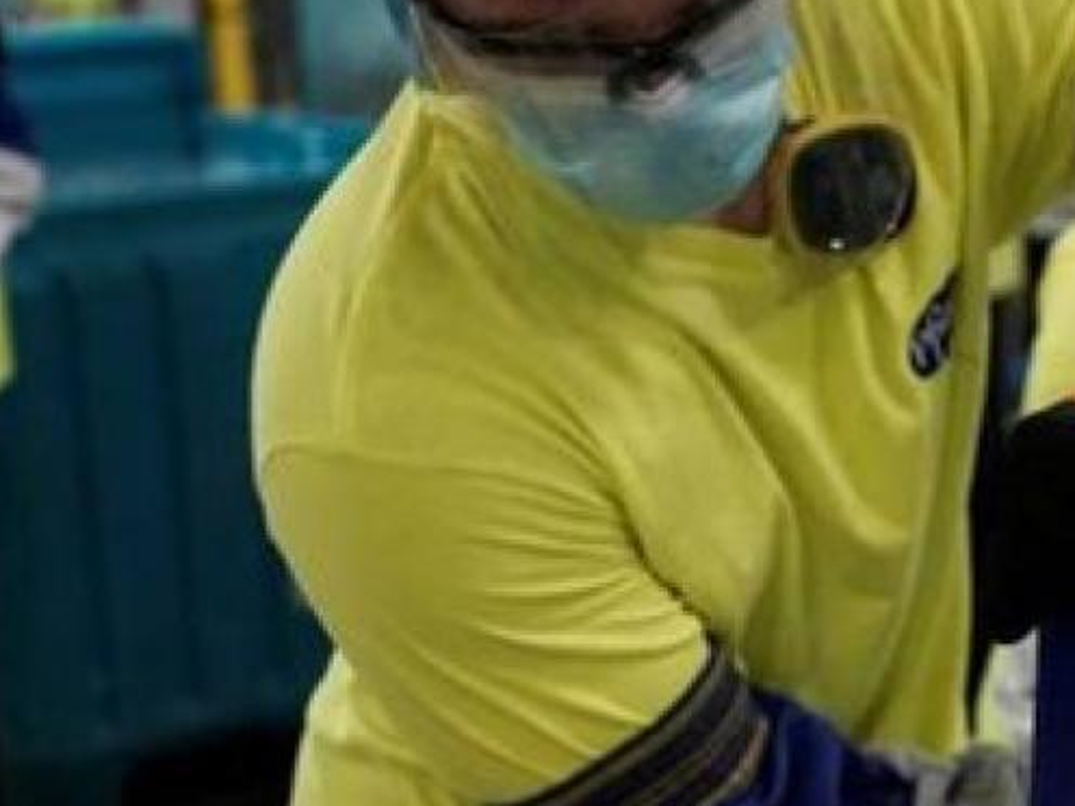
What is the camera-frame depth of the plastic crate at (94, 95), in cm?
428.9
